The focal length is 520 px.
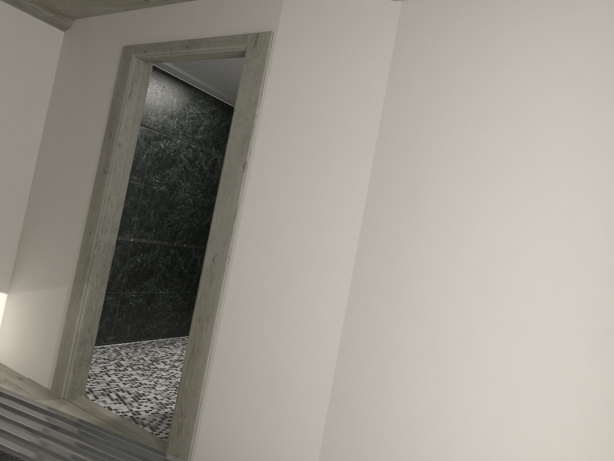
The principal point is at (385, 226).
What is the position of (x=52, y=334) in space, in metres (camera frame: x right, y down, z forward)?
(-2.41, 0.78, 3.78)

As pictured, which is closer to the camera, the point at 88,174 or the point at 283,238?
the point at 283,238

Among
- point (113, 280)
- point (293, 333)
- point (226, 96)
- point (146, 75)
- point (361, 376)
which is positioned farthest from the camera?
point (226, 96)

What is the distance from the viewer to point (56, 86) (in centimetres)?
426

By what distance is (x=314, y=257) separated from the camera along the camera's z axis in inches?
109

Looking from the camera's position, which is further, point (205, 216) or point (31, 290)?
point (205, 216)

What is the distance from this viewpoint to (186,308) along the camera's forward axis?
6108mm

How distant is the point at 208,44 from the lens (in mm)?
3307

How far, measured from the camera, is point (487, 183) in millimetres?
2372

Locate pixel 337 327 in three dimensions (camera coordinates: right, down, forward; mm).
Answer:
(-244, 514, 2674)

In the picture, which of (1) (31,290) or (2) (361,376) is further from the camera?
(1) (31,290)

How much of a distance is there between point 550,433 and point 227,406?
5.60 feet

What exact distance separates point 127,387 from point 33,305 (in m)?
0.93

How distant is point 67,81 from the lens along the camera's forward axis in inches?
164

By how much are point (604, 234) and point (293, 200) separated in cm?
158

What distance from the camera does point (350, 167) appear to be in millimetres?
2753

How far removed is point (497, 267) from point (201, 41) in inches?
94.4

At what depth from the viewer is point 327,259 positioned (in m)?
2.74

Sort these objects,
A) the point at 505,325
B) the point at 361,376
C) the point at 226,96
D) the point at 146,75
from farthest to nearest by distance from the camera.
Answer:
the point at 226,96, the point at 146,75, the point at 361,376, the point at 505,325

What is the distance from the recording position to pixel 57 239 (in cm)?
392

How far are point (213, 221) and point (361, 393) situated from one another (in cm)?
132

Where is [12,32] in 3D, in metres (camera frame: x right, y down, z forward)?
(-2.81, -1.46, 3.95)

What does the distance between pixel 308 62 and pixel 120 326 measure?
3769mm
